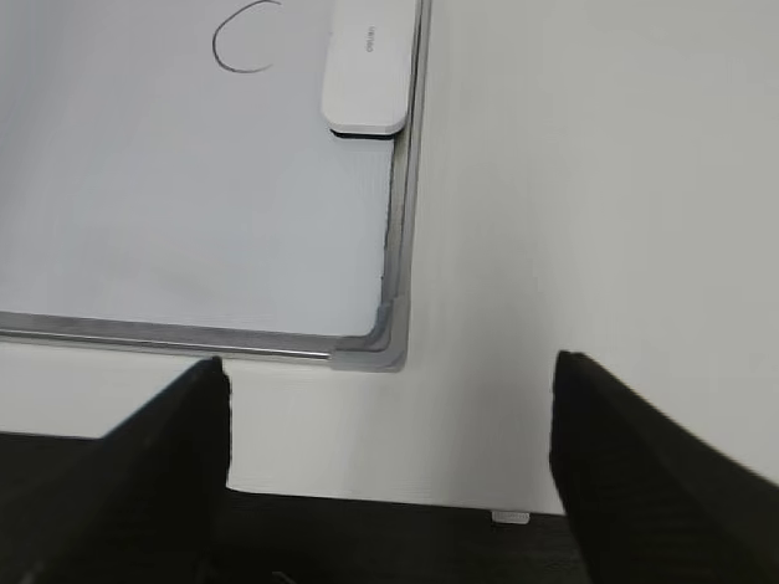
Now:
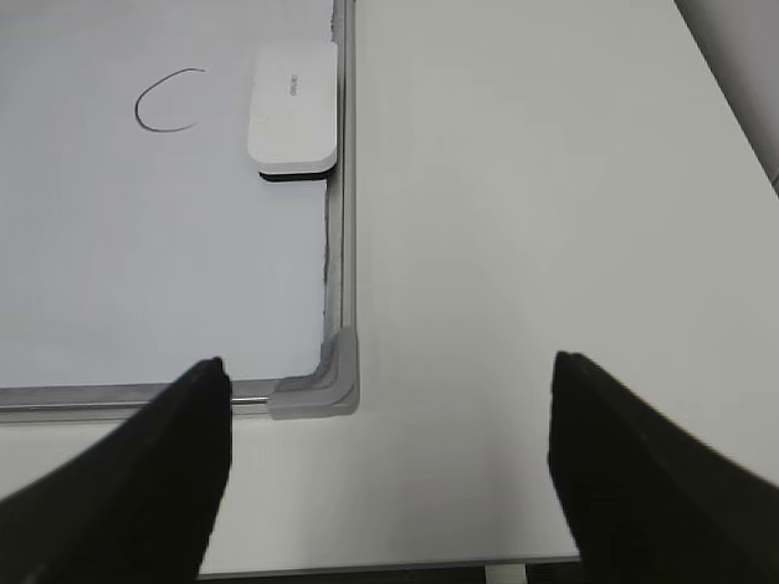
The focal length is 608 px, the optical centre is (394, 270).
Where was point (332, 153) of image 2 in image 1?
[401, 119]
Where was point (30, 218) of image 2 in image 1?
[119, 153]
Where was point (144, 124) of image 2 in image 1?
[221, 62]
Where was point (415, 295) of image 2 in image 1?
[466, 267]
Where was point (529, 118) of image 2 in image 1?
[601, 88]
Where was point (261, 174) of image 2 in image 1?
[332, 131]
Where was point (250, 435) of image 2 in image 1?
[312, 382]
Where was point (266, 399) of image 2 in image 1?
[327, 355]
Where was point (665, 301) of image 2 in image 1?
[700, 299]
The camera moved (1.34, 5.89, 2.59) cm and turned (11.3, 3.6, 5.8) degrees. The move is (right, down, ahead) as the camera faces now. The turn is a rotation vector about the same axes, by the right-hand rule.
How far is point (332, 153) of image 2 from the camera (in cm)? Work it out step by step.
In image 1: (401, 119)
Lens distortion: small
With the camera's turn undone = (401, 119) rotated by (-11.3, -3.6, -5.8) degrees = (354, 244)
Shift in y = 244 - 153 = 91 px
Pixels from centre = 244 - 270 = -26 px
Depth = (focal length · move down - pixels from centre · move ahead) / shift = (608 · 5.89 - (-26) · 2.59) / 91 = (3581.12 - (-67.34)) / 91 = 3648.46 / 91 = 40.1 cm
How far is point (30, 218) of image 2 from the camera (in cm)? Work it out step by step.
In image 1: (119, 153)
Lens distortion: small
With the camera's turn undone = (119, 153) rotated by (-11.3, -3.6, -5.8) degrees = (71, 303)
Shift in y = 303 - 218 = 85 px
Pixels from centre = 303 - 270 = 33 px
Depth = (focal length · move down - pixels from centre · move ahead) / shift = (608 · 5.89 - 33 · 2.59) / 85 = (3581.12 - 85.47) / 85 = 3495.65 / 85 = 41.1 cm
